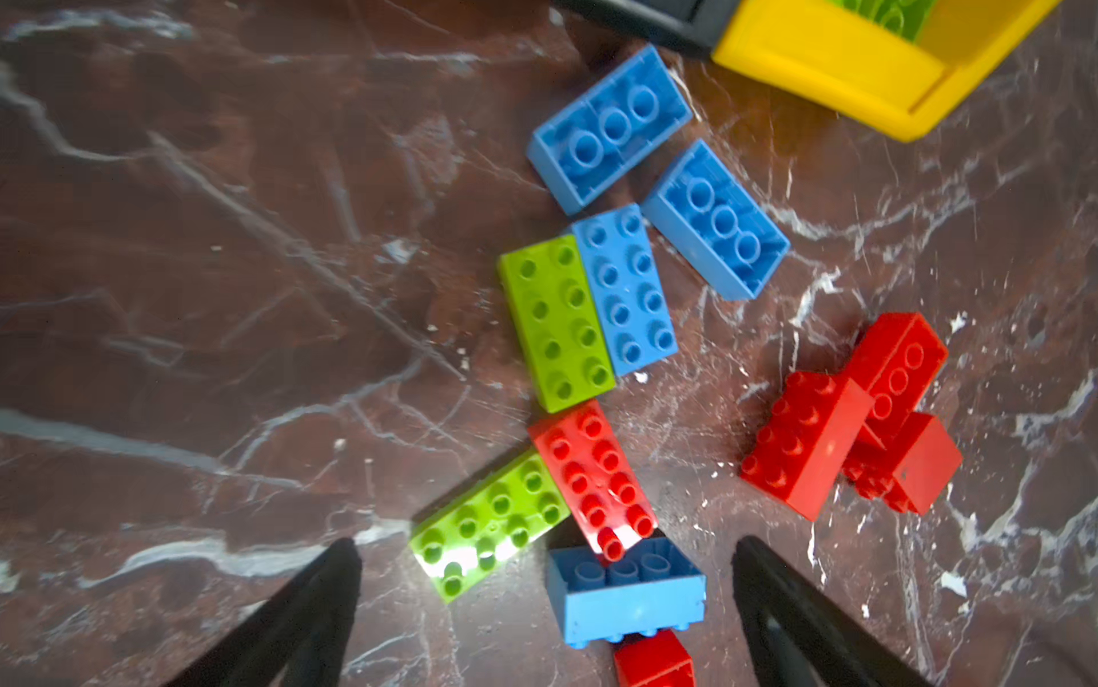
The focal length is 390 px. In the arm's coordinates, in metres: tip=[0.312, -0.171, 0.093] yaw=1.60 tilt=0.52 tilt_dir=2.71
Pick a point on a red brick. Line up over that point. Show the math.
Red brick: pixel (595, 476)
Going straight down, the gripper lands at: (502, 461)
Error right in the picture ~ 0.038 m
Error up in the picture ~ -0.004 m
Picture right, in the arm's axes = (cos(yaw), sin(yaw)) = (cos(1.60), sin(1.60)) = (-0.029, 1.000)
Picture up, in the arm's axes = (-sin(yaw), cos(yaw)) = (-1.000, -0.029)
Move = error right * picture right + error up * picture up = 0.038 * (-0.029, 1.000) + (-0.004) * (-1.000, -0.029) = (0.003, 0.038) m
New position = tip + move = (0.312, -0.171) + (0.003, 0.038) = (0.315, -0.133) m
Length of the move = sqrt(0.003**2 + 0.038**2) = 0.038 m
Lined up already (within 0.02 m)? 0.038 >= 0.02, so no
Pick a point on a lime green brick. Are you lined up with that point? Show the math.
Lime green brick: pixel (555, 325)
Going straight down, the gripper lands at: (502, 461)
Error right in the picture ~ 0.019 m
Error up in the picture ~ 0.056 m
Picture right, in the arm's axes = (cos(yaw), sin(yaw)) = (cos(1.60), sin(1.60)) = (-0.029, 1.000)
Picture up, in the arm's axes = (-sin(yaw), cos(yaw)) = (-1.000, -0.029)
Move = error right * picture right + error up * picture up = 0.019 * (-0.029, 1.000) + 0.056 * (-1.000, -0.029) = (-0.057, 0.017) m
New position = tip + move = (0.312, -0.171) + (-0.057, 0.017) = (0.255, -0.154) m
Length of the move = sqrt((-0.057)**2 + 0.017**2) = 0.059 m
Lined up (within 0.02 m)? 0.059 >= 0.02, so no
